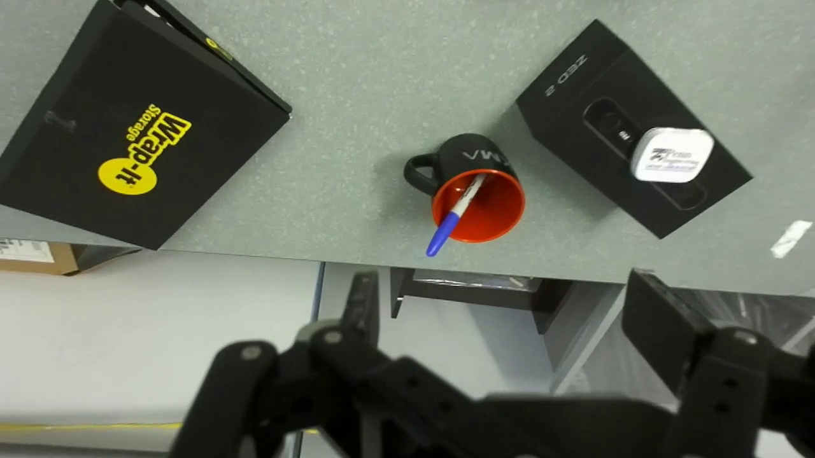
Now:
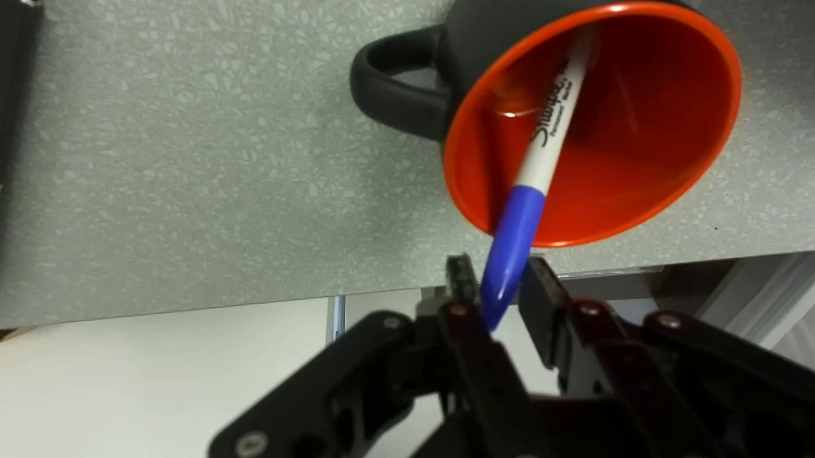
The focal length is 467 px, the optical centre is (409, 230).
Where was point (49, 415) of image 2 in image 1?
[115, 329]
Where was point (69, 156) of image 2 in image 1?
[261, 170]
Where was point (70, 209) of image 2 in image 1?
[246, 193]
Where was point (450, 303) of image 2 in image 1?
on the gripper
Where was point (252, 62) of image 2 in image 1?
[358, 148]
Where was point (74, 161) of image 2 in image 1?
[262, 172]
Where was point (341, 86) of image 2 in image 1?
[391, 164]
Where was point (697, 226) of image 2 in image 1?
[540, 257]
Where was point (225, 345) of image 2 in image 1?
[241, 305]
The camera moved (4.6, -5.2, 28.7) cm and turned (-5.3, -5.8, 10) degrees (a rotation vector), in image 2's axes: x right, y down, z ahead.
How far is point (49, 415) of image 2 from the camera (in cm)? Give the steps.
Match in image 1: (115, 329)
Lens distortion: small
With the camera's turn undone = (115, 329) rotated by (5.3, 5.8, -10) degrees = (198, 323)
Disparity in x = 198 - 49 = 149 px
Pixels from centre = 198 - 409 = -211 px
Depth = (focal length * move right - pixels from centre * move ahead) / disparity = (467 * 4.6 - (-211) * 28.7) / 149 = (2148.2 - (-6055.7)) / 149 = 8203.9 / 149 = 55.1 cm
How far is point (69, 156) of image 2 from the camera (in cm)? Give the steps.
Match in image 1: (261, 170)
Lens distortion: small
With the camera's turn undone = (261, 170) rotated by (5.3, 5.8, -10) degrees = (298, 150)
Disparity in x = 298 - 69 = 229 px
Pixels from centre = 298 - 409 = -111 px
Depth = (focal length * move right - pixels from centre * move ahead) / disparity = (467 * 4.6 - (-111) * 28.7) / 229 = (2148.2 - (-3185.7)) / 229 = 5333.9 / 229 = 23.3 cm
